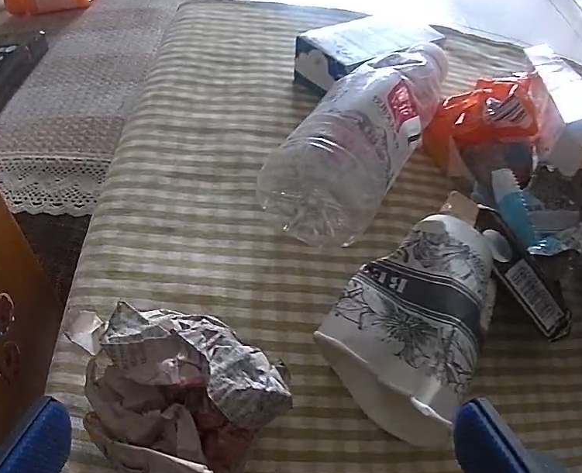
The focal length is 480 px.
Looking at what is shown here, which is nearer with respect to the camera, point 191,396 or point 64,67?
point 191,396

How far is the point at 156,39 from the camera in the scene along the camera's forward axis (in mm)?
467

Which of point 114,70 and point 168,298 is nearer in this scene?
point 168,298

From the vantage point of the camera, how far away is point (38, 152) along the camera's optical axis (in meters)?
0.35

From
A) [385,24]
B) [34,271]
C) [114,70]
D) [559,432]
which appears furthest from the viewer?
[114,70]

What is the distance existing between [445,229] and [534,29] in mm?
1815

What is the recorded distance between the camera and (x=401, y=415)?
0.19 m

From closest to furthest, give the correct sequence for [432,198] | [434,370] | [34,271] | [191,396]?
[191,396]
[434,370]
[34,271]
[432,198]

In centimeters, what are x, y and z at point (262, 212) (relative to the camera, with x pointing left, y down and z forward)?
(1.6, -1.3, 26.6)

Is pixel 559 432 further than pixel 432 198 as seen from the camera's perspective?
No

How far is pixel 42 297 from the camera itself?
25.7 centimetres

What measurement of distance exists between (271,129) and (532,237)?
177mm

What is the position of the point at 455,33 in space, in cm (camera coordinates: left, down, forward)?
(-16.8, -20.7, 43.3)

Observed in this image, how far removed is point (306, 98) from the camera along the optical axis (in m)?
0.33

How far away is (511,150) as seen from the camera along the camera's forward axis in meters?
0.25

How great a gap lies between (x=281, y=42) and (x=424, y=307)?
27.3 cm

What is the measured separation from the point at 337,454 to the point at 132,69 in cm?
39.3

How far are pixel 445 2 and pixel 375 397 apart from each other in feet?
5.69

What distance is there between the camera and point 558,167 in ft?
0.73

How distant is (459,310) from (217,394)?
101 millimetres

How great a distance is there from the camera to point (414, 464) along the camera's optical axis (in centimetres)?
19.0

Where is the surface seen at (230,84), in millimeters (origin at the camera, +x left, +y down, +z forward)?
(43, -112, 336)

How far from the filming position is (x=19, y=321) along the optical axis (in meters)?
0.23
